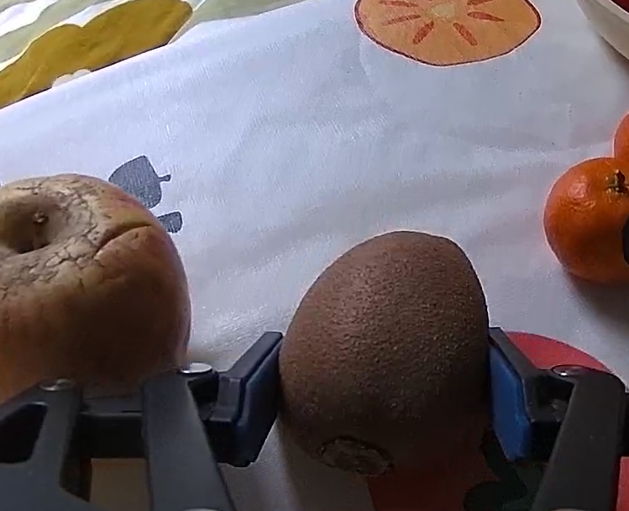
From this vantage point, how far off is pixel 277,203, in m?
0.212 m
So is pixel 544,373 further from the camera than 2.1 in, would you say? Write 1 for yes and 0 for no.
1
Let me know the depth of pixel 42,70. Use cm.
61.6 cm
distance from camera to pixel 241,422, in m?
0.111 m
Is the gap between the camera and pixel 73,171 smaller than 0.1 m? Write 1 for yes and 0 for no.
0
